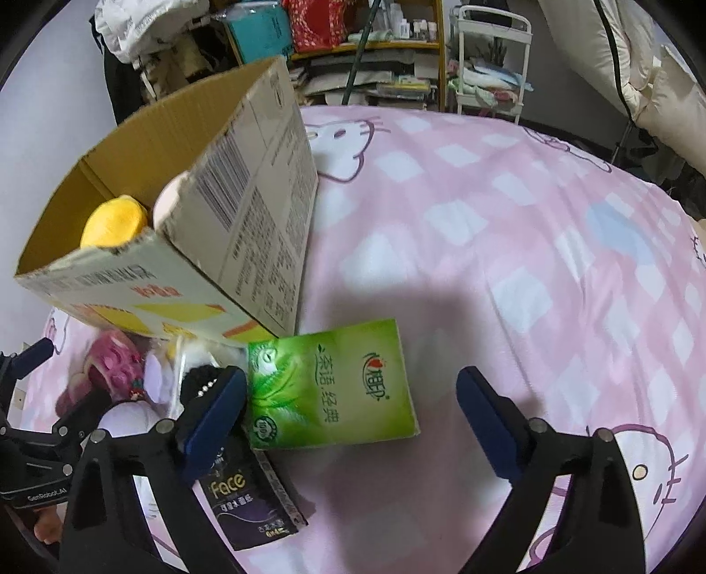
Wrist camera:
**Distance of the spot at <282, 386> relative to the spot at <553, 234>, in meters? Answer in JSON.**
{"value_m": 0.203}

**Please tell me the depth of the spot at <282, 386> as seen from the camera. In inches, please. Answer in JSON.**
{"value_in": 4.4}

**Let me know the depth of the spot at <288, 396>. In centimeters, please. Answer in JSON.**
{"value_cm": 10.9}

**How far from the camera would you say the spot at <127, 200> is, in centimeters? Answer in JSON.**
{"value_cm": 18.5}

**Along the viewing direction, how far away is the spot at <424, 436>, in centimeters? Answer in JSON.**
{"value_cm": 11.9}

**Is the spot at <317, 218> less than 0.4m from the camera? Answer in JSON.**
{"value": true}

